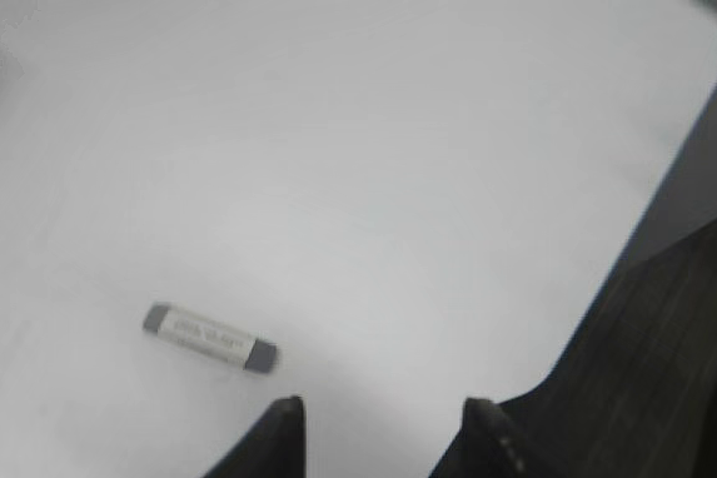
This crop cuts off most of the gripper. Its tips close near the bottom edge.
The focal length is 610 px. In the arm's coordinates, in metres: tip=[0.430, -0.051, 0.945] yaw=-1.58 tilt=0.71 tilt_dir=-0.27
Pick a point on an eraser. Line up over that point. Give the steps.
Eraser: at (212, 339)
Spot straight below the gripper: (290, 469)
Gap right in the image ≈ -0.041 m
Gap up in the image ≈ 0.059 m
Image right, in the arm's axes = (cos(yaw), sin(yaw)) = (cos(-1.58), sin(-1.58)) = (-0.009, -1.000)
Image up, in the arm's axes = (-sin(yaw), cos(yaw)) = (1.000, -0.009)
Move = gap right × image right + gap up × image up = -0.041 × (-0.009, -1.000) + 0.059 × (1.000, -0.009) = (0.059, 0.040) m
New position = tip + move = (0.430, -0.051) + (0.059, 0.040) = (0.489, -0.011) m
Distance to move = √(0.059² + 0.040²) = 0.071 m
Lined up before moving (within 0.02 m)? 0.071 ≥ 0.02, so no
